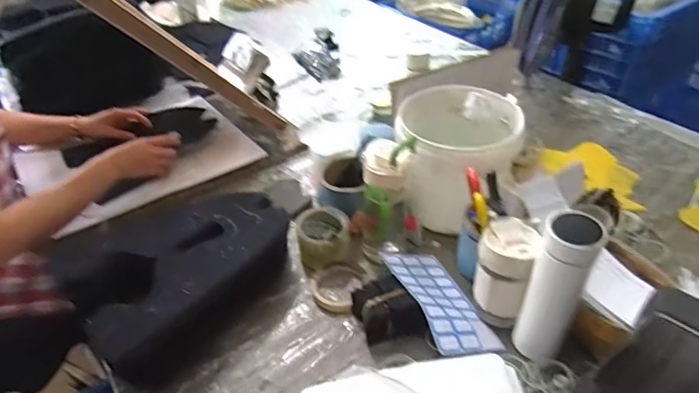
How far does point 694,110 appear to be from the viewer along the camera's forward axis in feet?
4.840

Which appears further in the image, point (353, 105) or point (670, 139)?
point (353, 105)

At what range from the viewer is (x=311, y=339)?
724 millimetres

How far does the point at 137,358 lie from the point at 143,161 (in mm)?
473

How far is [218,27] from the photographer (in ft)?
5.323

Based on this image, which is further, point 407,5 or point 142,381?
point 407,5

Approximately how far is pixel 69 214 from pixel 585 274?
813mm

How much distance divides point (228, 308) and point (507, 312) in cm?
40.2

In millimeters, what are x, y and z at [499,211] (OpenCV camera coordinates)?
(206, 21, 673)

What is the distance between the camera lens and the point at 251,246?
73.6cm

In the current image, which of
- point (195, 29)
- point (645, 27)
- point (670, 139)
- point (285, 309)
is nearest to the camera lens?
point (285, 309)

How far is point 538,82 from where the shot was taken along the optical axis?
1.284 m

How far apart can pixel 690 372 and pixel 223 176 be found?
0.830m

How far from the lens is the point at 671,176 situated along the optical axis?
3.171ft

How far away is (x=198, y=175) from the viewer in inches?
40.64

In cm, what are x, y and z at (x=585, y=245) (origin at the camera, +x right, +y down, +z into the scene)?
(26.5, 5.5, 54.9)

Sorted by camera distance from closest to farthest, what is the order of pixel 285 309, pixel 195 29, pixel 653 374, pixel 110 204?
1. pixel 653 374
2. pixel 285 309
3. pixel 110 204
4. pixel 195 29

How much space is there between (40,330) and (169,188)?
2.782ft

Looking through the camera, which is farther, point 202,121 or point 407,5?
point 407,5

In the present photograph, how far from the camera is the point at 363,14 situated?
1.770m

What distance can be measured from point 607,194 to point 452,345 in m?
0.418

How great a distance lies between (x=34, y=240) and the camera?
798mm

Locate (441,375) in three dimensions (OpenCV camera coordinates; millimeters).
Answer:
(116, 224, 613)
